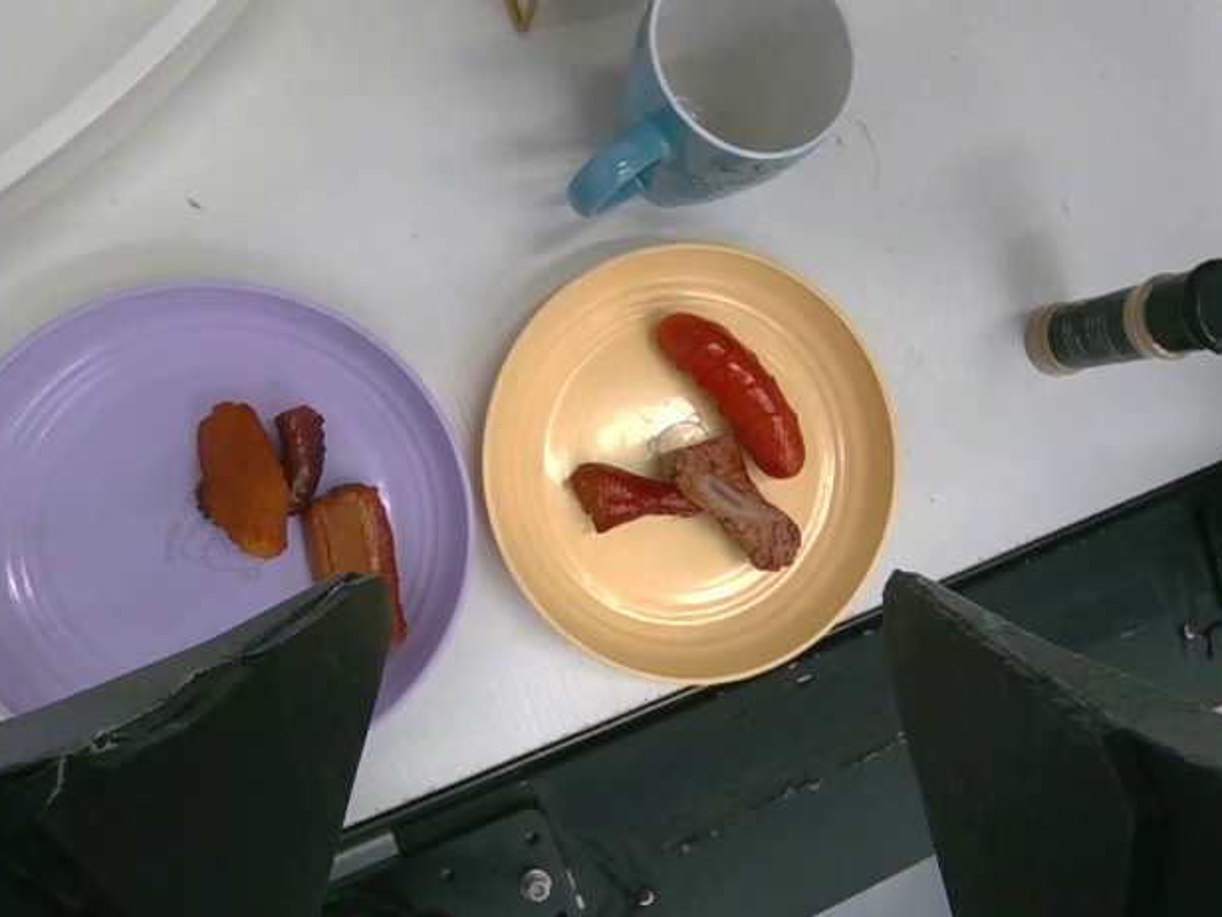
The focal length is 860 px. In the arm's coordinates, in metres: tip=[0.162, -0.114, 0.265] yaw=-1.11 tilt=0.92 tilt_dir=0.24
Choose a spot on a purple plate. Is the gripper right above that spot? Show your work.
Purple plate: at (88, 576)
Spot straight below the gripper: (481, 531)
Offset right in the image ~ -0.157 m
Offset up in the image ~ -0.017 m
Image right, in the arm's axes = (cos(yaw), sin(yaw)) = (cos(-1.11), sin(-1.11)) = (0.445, -0.896)
Image up, in the arm's axes = (-sin(yaw), cos(yaw)) = (0.896, 0.445)
Move = offset right * image right + offset up * image up = -0.157 * (0.445, -0.896) + (-0.017) * (0.896, 0.445) = (-0.085, 0.133) m
Target = tip + move = (0.162, -0.114) + (-0.085, 0.133) = (0.077, 0.019) m
Length of the move = sqrt((-0.085)**2 + 0.133**2) = 0.158 m
Lined up (within 0.02 m)? 0.158 >= 0.02, so no
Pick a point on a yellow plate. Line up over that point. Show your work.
Yellow plate: at (649, 590)
Spot straight below the gripper: (481, 531)
Offset right in the image ~ 0.077 m
Offset up in the image ~ -0.028 m
Image right, in the arm's axes = (cos(yaw), sin(yaw)) = (cos(-1.11), sin(-1.11)) = (0.445, -0.896)
Image up, in the arm's axes = (-sin(yaw), cos(yaw)) = (0.896, 0.445)
Move = offset right * image right + offset up * image up = 0.077 * (0.445, -0.896) + (-0.028) * (0.896, 0.445) = (0.009, -0.081) m
Target = tip + move = (0.162, -0.114) + (0.009, -0.081) = (0.171, -0.195) m
Length of the move = sqrt(0.009**2 + (-0.081)**2) = 0.081 m
Lined up to begin with (within 0.02 m)? 0.081 >= 0.02, so no
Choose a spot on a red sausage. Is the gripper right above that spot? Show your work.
Red sausage: at (701, 348)
Spot straight below the gripper: (481, 531)
Offset right in the image ~ 0.095 m
Offset up in the image ~ 0.083 m
Image right, in the arm's axes = (cos(yaw), sin(yaw)) = (cos(-1.11), sin(-1.11)) = (0.445, -0.896)
Image up, in the arm's axes = (-sin(yaw), cos(yaw)) = (0.896, 0.445)
Move = offset right * image right + offset up * image up = 0.095 * (0.445, -0.896) + 0.083 * (0.896, 0.445) = (0.117, -0.048) m
Target = tip + move = (0.162, -0.114) + (0.117, -0.048) = (0.279, -0.162) m
Length of the move = sqrt(0.117**2 + (-0.048)**2) = 0.126 m
Lined up (within 0.02 m)? 0.126 >= 0.02, so no
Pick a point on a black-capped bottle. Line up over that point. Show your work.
Black-capped bottle: at (1187, 312)
Spot straight below the gripper: (481, 531)
Offset right in the image ~ 0.291 m
Offset up in the image ~ 0.098 m
Image right, in the arm's axes = (cos(yaw), sin(yaw)) = (cos(-1.11), sin(-1.11)) = (0.445, -0.896)
Image up, in the arm's axes = (-sin(yaw), cos(yaw)) = (0.896, 0.445)
Move = offset right * image right + offset up * image up = 0.291 * (0.445, -0.896) + 0.098 * (0.896, 0.445) = (0.217, -0.217) m
Target = tip + move = (0.162, -0.114) + (0.217, -0.217) = (0.379, -0.331) m
Length of the move = sqrt(0.217**2 + (-0.217)**2) = 0.307 m
Lined up to begin with (within 0.02 m)? 0.307 >= 0.02, so no
